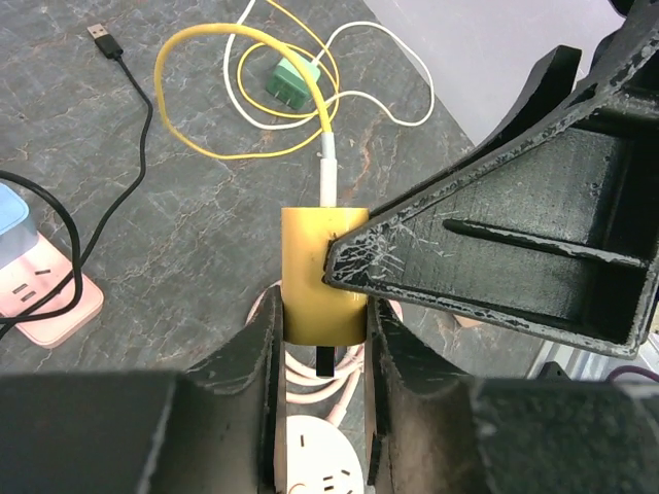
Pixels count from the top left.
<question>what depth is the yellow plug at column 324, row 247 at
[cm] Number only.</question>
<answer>11.8</answer>
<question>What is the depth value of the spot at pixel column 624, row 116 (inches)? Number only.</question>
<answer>3.9</answer>
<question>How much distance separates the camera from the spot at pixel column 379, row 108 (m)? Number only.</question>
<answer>0.479</answer>
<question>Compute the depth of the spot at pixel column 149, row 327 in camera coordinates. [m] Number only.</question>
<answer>0.282</answer>
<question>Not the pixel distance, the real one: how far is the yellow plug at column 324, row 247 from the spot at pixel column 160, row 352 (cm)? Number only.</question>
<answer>21.4</answer>
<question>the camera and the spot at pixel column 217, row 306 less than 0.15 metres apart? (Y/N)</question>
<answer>N</answer>
